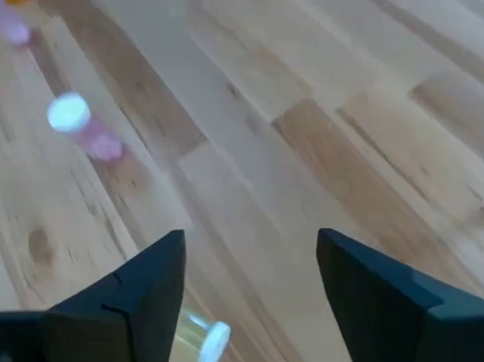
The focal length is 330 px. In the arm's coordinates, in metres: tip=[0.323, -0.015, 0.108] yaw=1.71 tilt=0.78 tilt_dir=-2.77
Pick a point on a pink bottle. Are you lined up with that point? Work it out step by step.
Pink bottle: pixel (72, 121)
Going straight down, the gripper lands at: (282, 283)
Offset right in the picture ≈ -0.122 m
Offset up in the picture ≈ 0.095 m
Picture right, in the arm's axes = (cos(yaw), sin(yaw)) = (cos(1.71), sin(1.71)) = (-0.139, 0.990)
Picture up, in the arm's axes = (-sin(yaw), cos(yaw)) = (-0.990, -0.139)
Move = offset right × picture right + offset up × picture up = -0.122 × (-0.139, 0.990) + 0.095 × (-0.990, -0.139) = (-0.077, -0.134) m
New position = tip + move = (0.323, -0.015) + (-0.077, -0.134) = (0.246, -0.149) m
Distance to move = √((-0.077)² + (-0.134)²) = 0.155 m
Lined up (within 0.02 m)? 0.155 ≥ 0.02, so no
